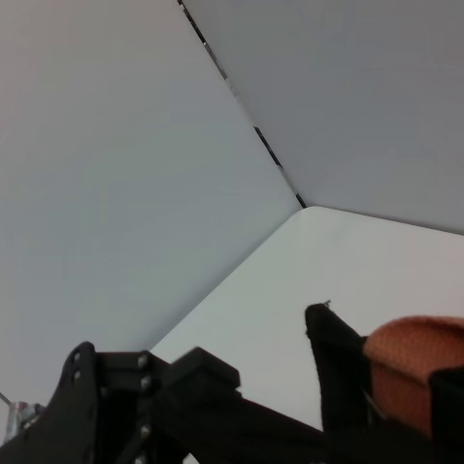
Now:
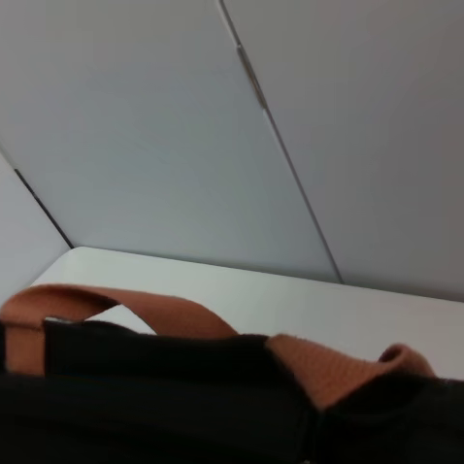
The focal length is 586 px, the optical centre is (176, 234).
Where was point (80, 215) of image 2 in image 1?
[325, 176]
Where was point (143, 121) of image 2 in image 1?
[444, 71]
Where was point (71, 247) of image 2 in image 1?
[303, 205]
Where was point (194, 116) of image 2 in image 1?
out of view
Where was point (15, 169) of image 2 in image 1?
[254, 123]
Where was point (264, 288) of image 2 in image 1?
out of view
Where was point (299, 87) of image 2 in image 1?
out of view
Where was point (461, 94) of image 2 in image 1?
out of view
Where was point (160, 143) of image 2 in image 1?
out of view
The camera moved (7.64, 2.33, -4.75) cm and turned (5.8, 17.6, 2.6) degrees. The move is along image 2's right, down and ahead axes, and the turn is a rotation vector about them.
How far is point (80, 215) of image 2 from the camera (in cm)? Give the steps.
Match in image 1: (325, 176)
Lens distortion: small
Corrected for the turn = (325, 176) rotated by (-5.8, -17.6, -2.6) degrees = (140, 234)
Shift in x = 140 - 80 = 60 px
Pixels from centre = 140 - 176 = -36 px
Depth = (focal length × move right - pixels from centre × move ahead) / shift = (586 × 7.64 - (-36) × (-4.75)) / 60 = (4477.04 - 171) / 60 = 4306.04 / 60 = 71.8 cm
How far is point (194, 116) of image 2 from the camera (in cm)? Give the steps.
Match in image 1: out of view, so can't triangulate
Depth ≈ 46.0 cm
